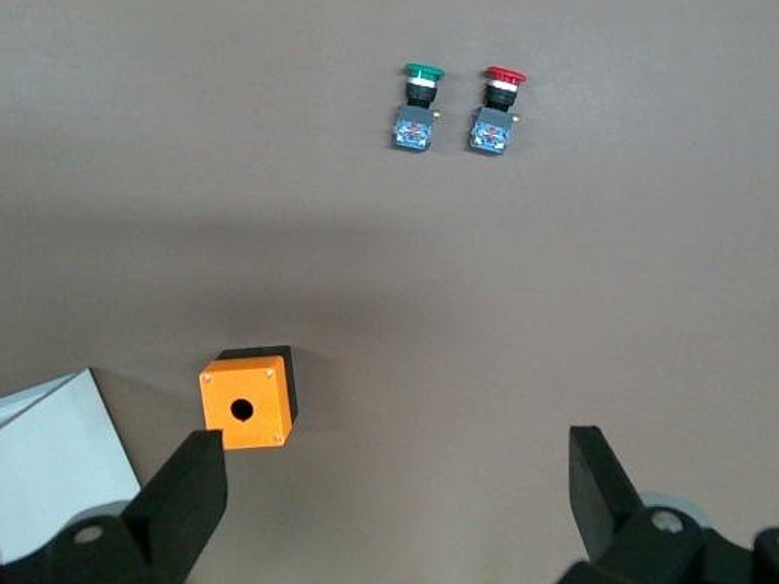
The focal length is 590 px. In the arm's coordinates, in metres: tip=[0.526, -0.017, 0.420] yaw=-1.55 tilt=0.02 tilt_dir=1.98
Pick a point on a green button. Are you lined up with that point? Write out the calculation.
Green button: pixel (416, 108)
Spot straight below the gripper: (429, 231)
Gap right in the image ≈ -0.011 m
Gap up in the image ≈ 0.120 m
Image right, in the arm's axes = (cos(yaw), sin(yaw)) = (cos(-1.55), sin(-1.55)) = (0.021, -1.000)
Image up, in the arm's axes = (-sin(yaw), cos(yaw)) = (1.000, 0.021)
Move = gap right × image right + gap up × image up = -0.011 × (0.021, -1.000) + 0.120 × (1.000, 0.021) = (0.120, 0.014) m
Goal = tip + move = (0.526, -0.017) + (0.120, 0.014) = (0.646, -0.003) m
Distance to move = √(0.120² + 0.014²) = 0.121 m
Lined up (within 0.02 m)? 0.121 ≥ 0.02, so no
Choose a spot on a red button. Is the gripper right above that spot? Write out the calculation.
Red button: pixel (496, 111)
Spot straight below the gripper: (429, 231)
Gap right in the image ≈ 0.064 m
Gap up in the image ≈ 0.117 m
Image right, in the arm's axes = (cos(yaw), sin(yaw)) = (cos(-1.55), sin(-1.55)) = (0.021, -1.000)
Image up, in the arm's axes = (-sin(yaw), cos(yaw)) = (1.000, 0.021)
Move = gap right × image right + gap up × image up = 0.064 × (0.021, -1.000) + 0.117 × (1.000, 0.021) = (0.118, -0.062) m
Goal = tip + move = (0.526, -0.017) + (0.118, -0.062) = (0.644, -0.079) m
Distance to move = √(0.118² + (-0.062)²) = 0.133 m
Lined up (within 0.02 m)? 0.133 ≥ 0.02, so no
